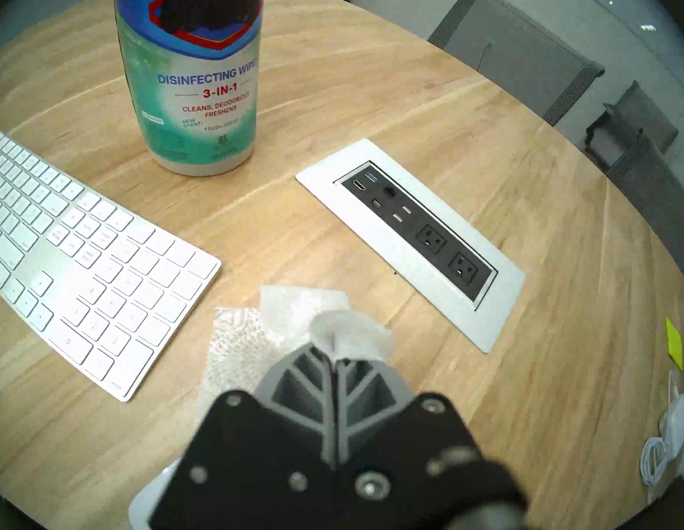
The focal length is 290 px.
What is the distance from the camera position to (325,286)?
23.3 cm

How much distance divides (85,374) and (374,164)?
0.324 m

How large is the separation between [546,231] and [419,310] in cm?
25.1

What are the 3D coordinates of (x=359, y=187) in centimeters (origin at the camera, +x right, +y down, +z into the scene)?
(1.9, -8.2, 29.9)

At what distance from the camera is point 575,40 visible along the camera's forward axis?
4.421 feet

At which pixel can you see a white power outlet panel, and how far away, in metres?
(414, 241), 0.282 metres

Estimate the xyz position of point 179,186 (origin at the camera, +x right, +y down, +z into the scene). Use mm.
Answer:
(-145, -71, 241)

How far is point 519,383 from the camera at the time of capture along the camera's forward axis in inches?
9.37

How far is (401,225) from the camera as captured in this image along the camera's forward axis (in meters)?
0.288

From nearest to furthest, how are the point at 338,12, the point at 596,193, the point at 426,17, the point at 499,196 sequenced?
the point at 499,196 < the point at 596,193 < the point at 338,12 < the point at 426,17

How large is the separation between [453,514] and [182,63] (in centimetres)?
24.1

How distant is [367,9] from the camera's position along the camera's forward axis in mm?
2049

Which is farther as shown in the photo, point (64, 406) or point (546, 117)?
point (546, 117)

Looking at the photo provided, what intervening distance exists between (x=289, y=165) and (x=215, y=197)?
0.275ft

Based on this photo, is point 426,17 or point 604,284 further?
point 426,17

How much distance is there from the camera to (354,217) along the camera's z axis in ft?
0.907

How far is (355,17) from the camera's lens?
22.85 inches

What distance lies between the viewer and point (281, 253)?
23.6 centimetres

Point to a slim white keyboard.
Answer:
[61, 249]

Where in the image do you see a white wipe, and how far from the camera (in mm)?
(245, 338), 192 mm
